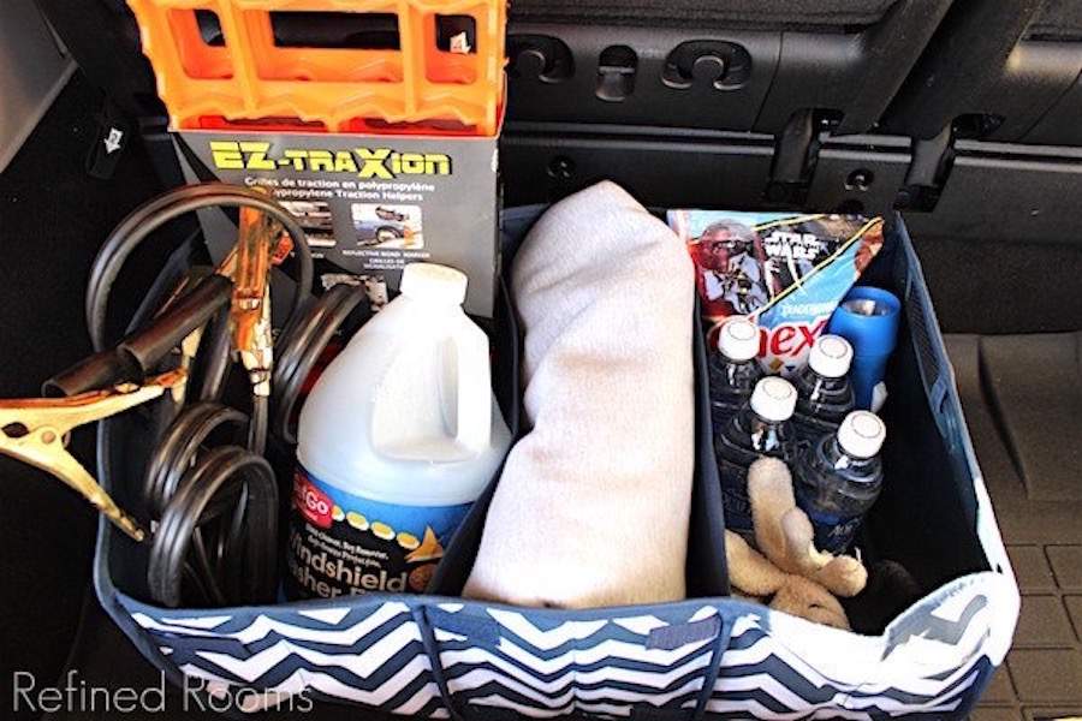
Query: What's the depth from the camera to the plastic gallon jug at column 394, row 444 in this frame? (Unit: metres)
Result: 1.38 m
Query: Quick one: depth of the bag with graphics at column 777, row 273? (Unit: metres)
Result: 1.54 m
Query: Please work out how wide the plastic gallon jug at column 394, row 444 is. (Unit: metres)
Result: 0.16 m
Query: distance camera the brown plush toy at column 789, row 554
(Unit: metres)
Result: 1.45 m
